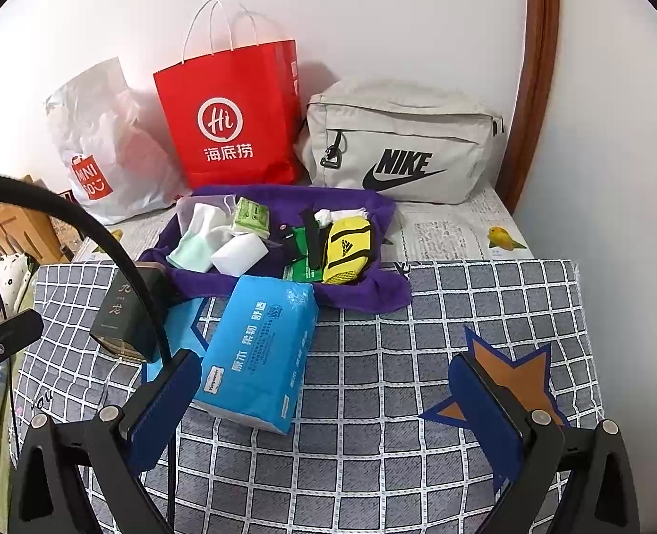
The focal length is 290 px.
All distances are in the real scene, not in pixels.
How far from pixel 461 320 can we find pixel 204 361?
0.967 ft

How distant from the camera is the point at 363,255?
1.125 feet

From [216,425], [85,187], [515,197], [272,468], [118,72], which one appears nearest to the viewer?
[272,468]

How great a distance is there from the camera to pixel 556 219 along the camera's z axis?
480 mm

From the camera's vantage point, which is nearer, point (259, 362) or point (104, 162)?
point (259, 362)

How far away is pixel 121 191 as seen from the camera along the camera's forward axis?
0.431m

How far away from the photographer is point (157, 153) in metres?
0.463

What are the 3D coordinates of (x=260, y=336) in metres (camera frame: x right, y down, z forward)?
(-0.065, 0.066, 0.266)

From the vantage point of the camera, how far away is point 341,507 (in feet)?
0.648

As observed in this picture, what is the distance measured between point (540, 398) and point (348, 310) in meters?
0.262

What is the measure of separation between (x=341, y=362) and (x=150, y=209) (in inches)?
18.54

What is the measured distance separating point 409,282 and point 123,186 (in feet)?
1.700

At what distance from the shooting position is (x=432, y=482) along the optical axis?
20.5 cm

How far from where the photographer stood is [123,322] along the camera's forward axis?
0.276 metres

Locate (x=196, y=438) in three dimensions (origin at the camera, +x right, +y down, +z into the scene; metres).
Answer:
(-0.138, 0.179, 0.244)

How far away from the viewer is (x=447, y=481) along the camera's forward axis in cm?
20.4

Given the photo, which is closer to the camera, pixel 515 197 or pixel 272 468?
pixel 272 468

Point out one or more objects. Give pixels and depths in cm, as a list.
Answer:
- dark green tin (124,312): 28.5 cm
- purple towel (381,295): 33.9 cm
- Miniso bag (103,146): 35.9 cm
- grey Nike bag (400,142): 42.6 cm
- white sponge (238,254): 32.8 cm
- red paper bag (230,118): 41.8 cm
